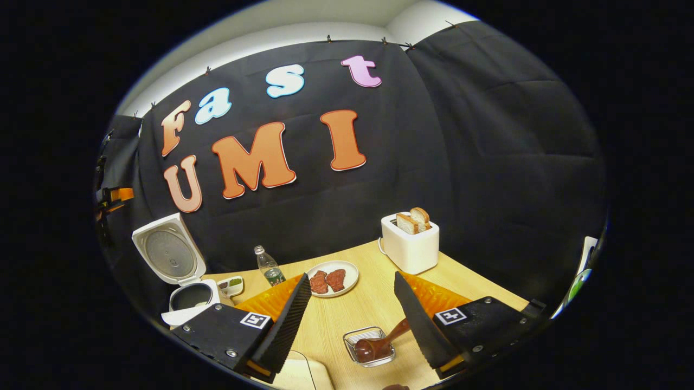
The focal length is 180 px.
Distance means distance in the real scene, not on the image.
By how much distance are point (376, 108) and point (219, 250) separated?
1.136 metres

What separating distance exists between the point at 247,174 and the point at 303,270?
0.515m

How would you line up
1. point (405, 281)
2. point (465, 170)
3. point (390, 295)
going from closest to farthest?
point (405, 281) → point (390, 295) → point (465, 170)

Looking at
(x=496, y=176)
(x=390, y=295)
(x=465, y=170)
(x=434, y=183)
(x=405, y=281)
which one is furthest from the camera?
(x=434, y=183)

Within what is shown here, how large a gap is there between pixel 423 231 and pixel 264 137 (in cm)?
72.0

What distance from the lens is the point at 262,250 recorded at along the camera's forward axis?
17.48 inches

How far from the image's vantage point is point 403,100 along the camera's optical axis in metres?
0.731

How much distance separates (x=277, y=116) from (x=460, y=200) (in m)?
1.013

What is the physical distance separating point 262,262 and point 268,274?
0.153 ft

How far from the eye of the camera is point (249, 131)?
616 millimetres

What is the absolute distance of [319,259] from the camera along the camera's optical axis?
70.4 centimetres

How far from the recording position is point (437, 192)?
34.13 inches

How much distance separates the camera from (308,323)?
339 millimetres

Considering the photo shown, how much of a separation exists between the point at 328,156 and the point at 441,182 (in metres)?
0.616

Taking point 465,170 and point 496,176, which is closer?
point 496,176

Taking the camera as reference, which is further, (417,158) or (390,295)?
(417,158)

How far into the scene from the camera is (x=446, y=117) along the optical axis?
2.372 feet

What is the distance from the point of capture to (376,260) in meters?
0.606

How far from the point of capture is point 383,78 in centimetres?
68.8

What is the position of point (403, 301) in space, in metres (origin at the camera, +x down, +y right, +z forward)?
(0.093, 0.043, 0.112)

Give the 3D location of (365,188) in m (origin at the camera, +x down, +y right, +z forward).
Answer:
(-0.052, 0.069, 0.786)

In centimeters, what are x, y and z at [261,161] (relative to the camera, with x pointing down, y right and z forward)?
(-18.1, -37.7, 65.5)
